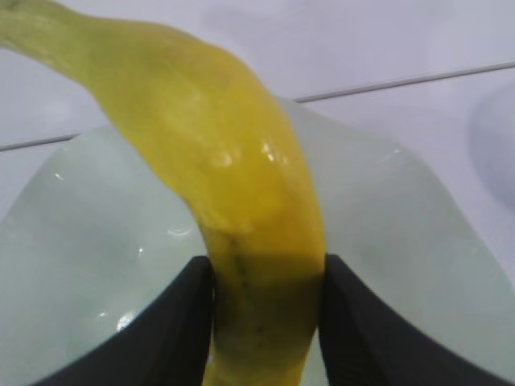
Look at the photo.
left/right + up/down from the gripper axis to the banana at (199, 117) Needs 0.015 meters to the left and 0.054 meters up to point at the banana at (199, 117).
